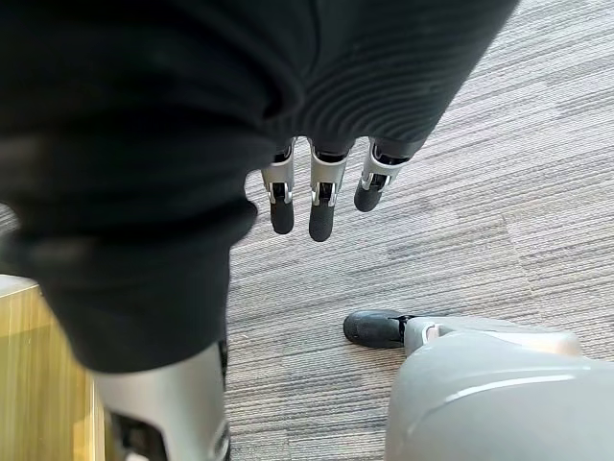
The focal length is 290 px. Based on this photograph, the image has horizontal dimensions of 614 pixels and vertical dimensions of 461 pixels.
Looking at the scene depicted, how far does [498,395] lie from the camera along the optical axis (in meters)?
0.121

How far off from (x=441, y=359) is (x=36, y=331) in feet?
1.312

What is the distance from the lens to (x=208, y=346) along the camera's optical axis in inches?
2.40

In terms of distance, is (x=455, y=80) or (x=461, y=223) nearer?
(x=455, y=80)

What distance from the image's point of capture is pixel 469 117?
0.561 meters

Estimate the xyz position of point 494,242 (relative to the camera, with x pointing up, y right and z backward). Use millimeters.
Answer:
(0, 337, -503)

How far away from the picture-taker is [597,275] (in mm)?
449

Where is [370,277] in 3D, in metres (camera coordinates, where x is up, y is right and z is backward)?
(-0.067, 0.135, -0.553)

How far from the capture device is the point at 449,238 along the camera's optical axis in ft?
1.730

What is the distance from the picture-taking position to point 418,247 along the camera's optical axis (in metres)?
0.539

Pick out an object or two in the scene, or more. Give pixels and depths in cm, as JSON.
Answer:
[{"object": "floor", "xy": [481, 145], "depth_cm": 54.4}]

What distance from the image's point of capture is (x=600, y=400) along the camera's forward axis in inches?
4.44

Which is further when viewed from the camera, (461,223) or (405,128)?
(461,223)

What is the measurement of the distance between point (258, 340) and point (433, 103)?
0.583 meters

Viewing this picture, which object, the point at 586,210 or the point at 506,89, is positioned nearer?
the point at 586,210

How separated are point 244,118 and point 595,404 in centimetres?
16.4

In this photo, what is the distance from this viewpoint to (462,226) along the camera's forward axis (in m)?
0.524
